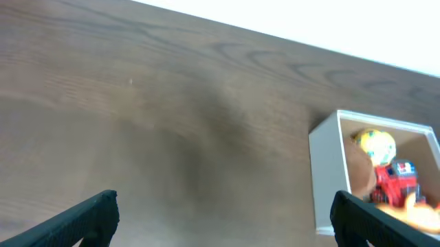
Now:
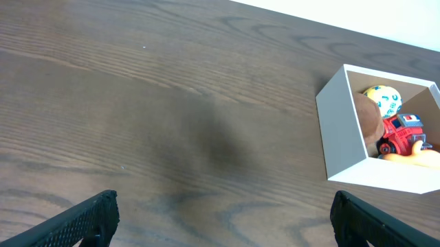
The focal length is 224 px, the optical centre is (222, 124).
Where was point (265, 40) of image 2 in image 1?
[259, 69]
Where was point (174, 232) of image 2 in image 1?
out of view
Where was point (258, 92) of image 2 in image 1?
[248, 131]
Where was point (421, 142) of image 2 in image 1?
[414, 195]
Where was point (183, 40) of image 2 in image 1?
[173, 73]
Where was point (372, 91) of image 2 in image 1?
[366, 137]
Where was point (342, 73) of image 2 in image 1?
[334, 120]
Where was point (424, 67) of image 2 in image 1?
[424, 97]
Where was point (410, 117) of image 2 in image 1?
[405, 167]
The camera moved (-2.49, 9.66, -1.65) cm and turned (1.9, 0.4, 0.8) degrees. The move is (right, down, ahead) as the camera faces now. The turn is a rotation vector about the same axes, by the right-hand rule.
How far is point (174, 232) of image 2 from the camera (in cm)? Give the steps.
Same point in image 1: out of view, so can't triangulate
Depth by eye ≈ 31.3 cm
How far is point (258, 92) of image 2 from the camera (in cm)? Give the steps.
Same point in image 1: (248, 131)
Lens distortion: small
With the camera's turn undone = (248, 131) rotated by (-1.9, -0.4, -0.8) degrees = (247, 138)
Parallax in y = 138 - 92 = 46 px
Pixels from centre = 138 - 124 = 14 px
Depth = (focal length · move down - pixels from centre · move ahead) / parallax = (224 · 9.66 - 14 · (-1.65)) / 46 = (2163.84 - (-23.1)) / 46 = 2186.94 / 46 = 47.5 cm
